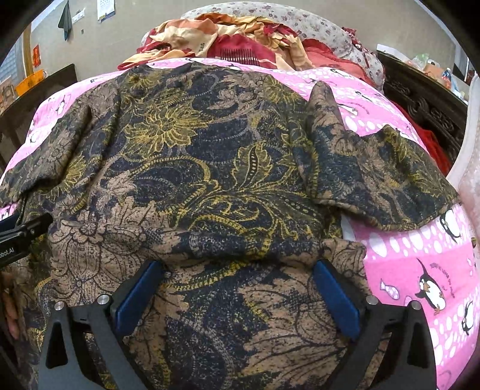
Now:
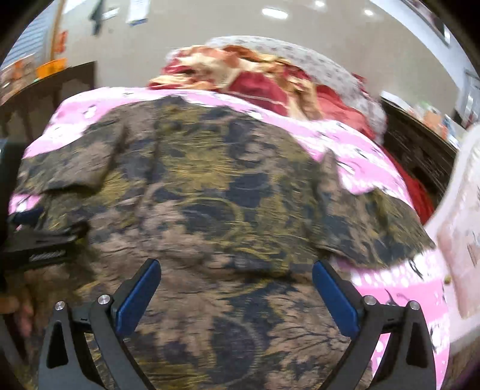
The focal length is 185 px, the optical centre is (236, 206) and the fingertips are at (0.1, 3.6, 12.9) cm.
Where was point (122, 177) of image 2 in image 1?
[82, 159]
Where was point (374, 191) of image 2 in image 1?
[386, 130]
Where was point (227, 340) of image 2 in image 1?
[183, 353]
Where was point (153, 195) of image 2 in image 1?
[108, 169]
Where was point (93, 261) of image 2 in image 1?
[51, 255]
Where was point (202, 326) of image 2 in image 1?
[153, 331]
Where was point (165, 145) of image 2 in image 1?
[125, 115]
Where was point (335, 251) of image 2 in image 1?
[346, 207]
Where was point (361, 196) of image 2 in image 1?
[370, 137]
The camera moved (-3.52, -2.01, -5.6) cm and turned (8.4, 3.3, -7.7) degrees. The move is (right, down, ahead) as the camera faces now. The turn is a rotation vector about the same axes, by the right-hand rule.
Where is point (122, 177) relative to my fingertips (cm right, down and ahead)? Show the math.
Match in image 1: (82, 159)
Lens distortion: too large to triangulate
Depth by eye ≈ 22.0 cm
Right of the camera ≈ -16.0 cm
Down from the camera ≈ -4.1 cm
From the fingertips = (right, down, depth) - fingertips = (-16.0, -4.1, 22.0) - (0.1, 3.6, 12.9) = (-16.1, -7.7, 9.1) cm
Between the fingers? no
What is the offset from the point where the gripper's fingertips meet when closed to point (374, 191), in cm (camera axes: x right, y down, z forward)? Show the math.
Match in image 1: (386, 130)
Lens distortion: too large to triangulate
Depth by eye ≈ 24.1 cm
Right of the camera ≈ 22.7 cm
Down from the camera ≈ -2.5 cm
From the fingertips = (right, down, depth) - fingertips = (22.7, -2.5, 24.1) - (0.1, 3.6, 12.9) = (22.6, -6.1, 11.2) cm
Between the fingers? no
